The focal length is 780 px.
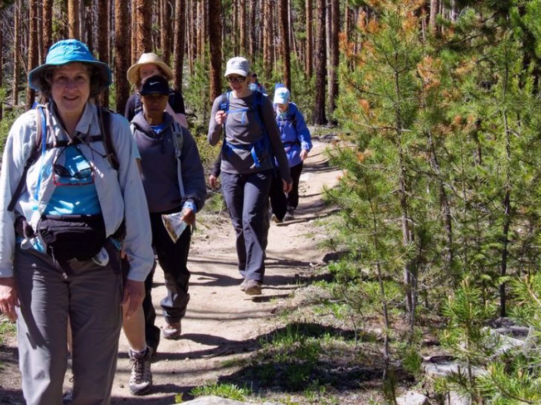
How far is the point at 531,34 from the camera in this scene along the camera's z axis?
23.2 feet

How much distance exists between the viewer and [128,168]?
3.30 metres

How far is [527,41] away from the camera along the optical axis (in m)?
7.10

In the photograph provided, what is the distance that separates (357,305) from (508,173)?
1.53 meters

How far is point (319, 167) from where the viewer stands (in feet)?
60.7

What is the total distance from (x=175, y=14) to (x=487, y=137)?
24.6m

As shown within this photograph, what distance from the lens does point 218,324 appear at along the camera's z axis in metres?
6.47

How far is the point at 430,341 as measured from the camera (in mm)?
5609

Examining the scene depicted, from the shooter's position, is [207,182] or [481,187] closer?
[481,187]

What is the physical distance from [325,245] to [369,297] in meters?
2.59

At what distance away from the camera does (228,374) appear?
17.0 ft

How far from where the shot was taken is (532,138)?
5672mm

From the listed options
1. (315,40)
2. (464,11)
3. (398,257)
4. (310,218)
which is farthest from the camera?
(315,40)

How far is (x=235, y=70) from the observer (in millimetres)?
6144

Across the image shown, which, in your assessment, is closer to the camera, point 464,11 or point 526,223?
point 526,223

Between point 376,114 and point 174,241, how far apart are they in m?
1.93

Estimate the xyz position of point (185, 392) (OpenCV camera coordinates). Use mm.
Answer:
(-531, 1187, 4824)

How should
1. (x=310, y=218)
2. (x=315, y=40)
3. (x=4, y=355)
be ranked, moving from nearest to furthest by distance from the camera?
(x=4, y=355) → (x=310, y=218) → (x=315, y=40)

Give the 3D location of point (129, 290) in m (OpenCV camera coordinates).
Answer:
(-0.62, 0.39, 3.38)

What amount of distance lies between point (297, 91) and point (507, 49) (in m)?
25.9

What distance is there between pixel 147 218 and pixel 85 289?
42 cm

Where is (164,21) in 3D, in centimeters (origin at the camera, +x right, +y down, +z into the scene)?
(-338, -581, 2469)

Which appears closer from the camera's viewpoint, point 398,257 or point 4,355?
point 398,257
